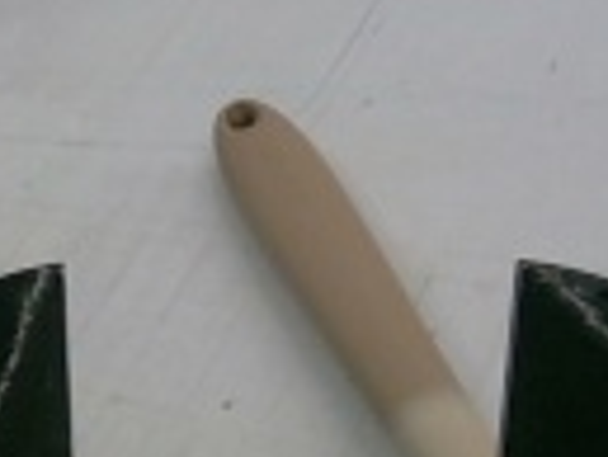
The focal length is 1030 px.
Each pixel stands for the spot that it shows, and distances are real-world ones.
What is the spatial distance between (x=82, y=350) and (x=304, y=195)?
6.5cm

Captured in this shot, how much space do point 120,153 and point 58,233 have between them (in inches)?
1.28

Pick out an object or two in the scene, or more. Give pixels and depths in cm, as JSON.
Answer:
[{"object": "handle", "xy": [341, 270], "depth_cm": 21.2}]

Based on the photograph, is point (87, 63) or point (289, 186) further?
point (87, 63)

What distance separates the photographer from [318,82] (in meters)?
0.290

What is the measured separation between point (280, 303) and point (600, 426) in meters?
0.151

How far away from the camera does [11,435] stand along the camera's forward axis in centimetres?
8.0

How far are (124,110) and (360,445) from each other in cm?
14.9

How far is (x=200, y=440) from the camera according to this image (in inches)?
8.32

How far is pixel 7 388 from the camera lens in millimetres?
81

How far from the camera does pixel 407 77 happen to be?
28.0cm

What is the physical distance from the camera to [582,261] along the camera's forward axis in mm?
218

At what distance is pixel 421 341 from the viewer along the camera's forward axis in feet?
0.637

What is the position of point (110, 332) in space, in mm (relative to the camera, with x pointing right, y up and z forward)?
(-47, -25, 243)

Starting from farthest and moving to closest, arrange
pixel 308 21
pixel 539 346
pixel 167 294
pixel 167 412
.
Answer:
pixel 308 21
pixel 167 294
pixel 167 412
pixel 539 346

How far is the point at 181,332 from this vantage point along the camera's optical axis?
23.6 centimetres

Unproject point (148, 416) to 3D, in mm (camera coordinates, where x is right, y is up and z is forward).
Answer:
(-34, -41, 220)

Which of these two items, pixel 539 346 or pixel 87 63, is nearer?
pixel 539 346
